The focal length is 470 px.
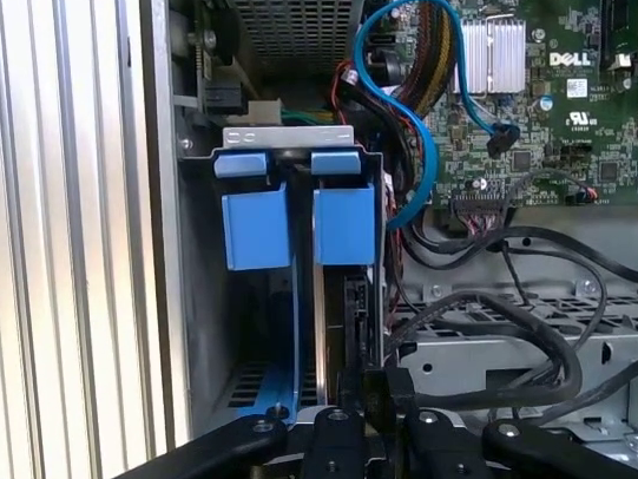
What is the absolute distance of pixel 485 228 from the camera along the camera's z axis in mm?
288

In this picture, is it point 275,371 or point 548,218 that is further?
point 548,218

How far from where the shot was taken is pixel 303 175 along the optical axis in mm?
173

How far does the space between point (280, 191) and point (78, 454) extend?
0.962 feet

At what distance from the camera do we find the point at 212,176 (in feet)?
0.569

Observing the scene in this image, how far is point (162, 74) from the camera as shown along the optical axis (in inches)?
5.74

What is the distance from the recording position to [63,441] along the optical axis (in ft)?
1.104

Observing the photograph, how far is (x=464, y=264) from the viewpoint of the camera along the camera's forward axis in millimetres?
309

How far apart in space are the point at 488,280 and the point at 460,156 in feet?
0.283

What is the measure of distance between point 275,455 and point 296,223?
0.299 ft

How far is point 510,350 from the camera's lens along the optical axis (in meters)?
0.222

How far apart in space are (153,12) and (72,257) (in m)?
0.231

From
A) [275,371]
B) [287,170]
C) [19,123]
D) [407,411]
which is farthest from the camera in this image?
[19,123]

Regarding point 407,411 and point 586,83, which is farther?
point 586,83

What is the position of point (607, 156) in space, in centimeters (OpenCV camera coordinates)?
(18.6, -5.4, 29.2)

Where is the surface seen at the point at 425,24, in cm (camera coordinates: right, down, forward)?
(5.2, -10.4, 22.4)

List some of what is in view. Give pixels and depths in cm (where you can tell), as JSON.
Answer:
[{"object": "blue wire", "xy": [429, 157]}, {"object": "disk", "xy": [322, 333], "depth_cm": 17.1}]

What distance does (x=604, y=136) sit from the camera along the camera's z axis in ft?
0.952
